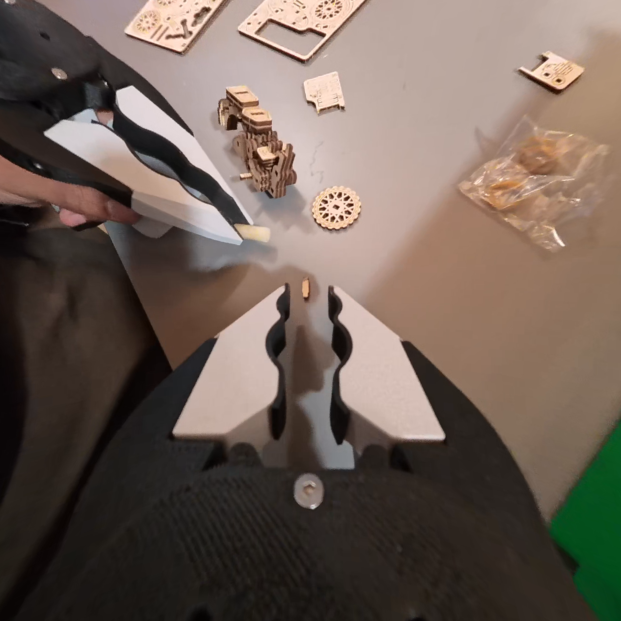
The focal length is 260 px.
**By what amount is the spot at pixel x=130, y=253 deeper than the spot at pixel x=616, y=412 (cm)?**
about 7.9 centimeters

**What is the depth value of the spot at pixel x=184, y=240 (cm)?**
about 20.1 centimeters

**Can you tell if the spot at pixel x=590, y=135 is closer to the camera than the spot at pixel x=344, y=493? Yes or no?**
no

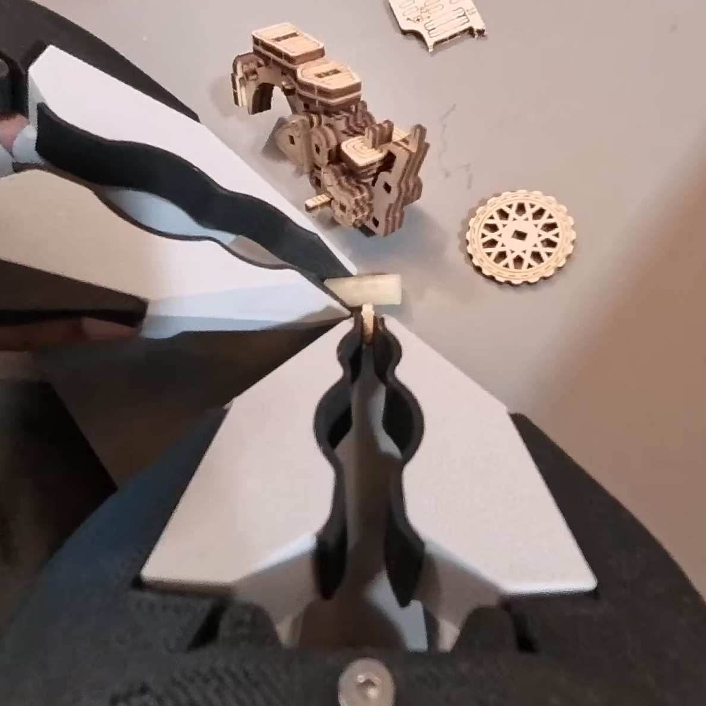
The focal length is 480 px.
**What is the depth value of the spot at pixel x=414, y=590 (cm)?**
about 7.5 centimeters

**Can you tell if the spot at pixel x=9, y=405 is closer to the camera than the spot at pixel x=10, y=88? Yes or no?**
no

